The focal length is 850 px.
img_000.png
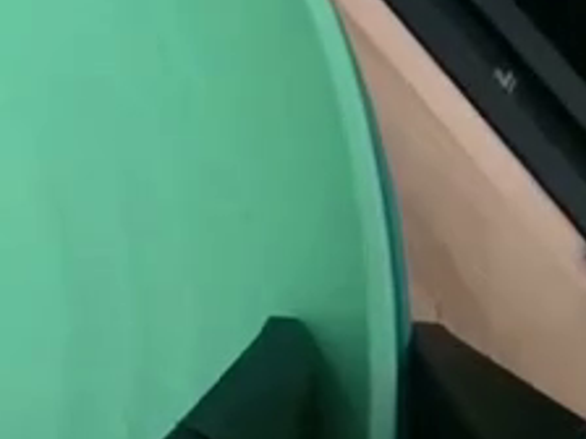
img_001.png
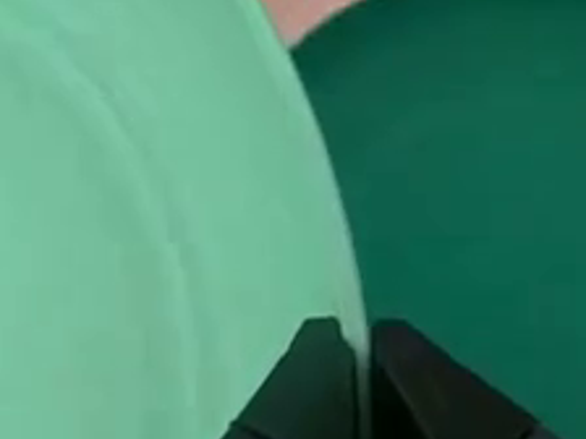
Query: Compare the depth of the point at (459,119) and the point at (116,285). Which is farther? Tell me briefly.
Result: The point at (459,119) is further away.
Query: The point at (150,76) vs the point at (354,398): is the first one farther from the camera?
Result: Yep
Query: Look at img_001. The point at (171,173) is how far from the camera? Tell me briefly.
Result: Looks like 13.5 cm.
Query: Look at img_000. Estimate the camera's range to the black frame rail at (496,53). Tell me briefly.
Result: Close to 16.3 cm.
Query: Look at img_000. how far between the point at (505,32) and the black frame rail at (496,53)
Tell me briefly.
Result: Somewhere around 0.4 cm.
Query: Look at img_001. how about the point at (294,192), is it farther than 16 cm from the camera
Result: Nope
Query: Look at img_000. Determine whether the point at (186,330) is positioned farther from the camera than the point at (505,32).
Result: Nope
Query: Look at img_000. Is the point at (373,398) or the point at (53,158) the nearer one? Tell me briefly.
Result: The closer one is the point at (373,398).
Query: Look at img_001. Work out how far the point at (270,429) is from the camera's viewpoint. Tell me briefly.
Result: Roughly 7.5 cm.
